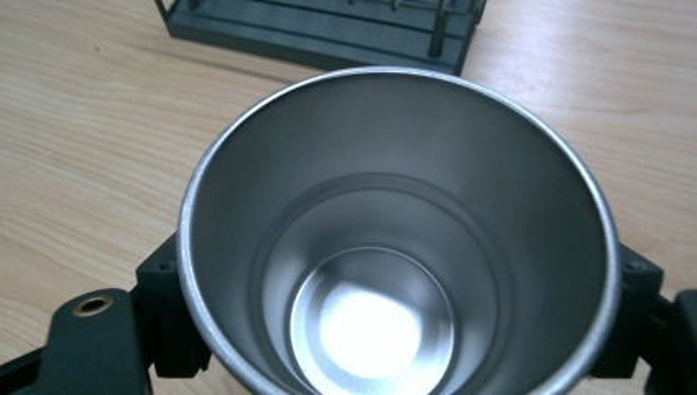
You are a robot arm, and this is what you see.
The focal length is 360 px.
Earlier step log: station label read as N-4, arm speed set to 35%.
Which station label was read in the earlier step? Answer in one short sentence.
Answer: The station label was read as N-4.
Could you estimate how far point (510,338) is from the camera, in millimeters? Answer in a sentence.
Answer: It's about 73 mm away.
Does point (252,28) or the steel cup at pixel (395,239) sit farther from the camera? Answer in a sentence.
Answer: I think point (252,28).
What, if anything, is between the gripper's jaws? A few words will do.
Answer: A silver metal cup
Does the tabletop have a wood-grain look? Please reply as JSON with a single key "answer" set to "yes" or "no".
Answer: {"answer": "yes"}
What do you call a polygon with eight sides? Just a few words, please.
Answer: An octagon
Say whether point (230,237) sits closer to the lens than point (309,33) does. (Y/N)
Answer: Y
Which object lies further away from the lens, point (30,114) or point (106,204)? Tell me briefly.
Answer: Point (30,114).
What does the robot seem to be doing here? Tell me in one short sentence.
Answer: It seems to be grasping a metal cup to pick it up or move it.
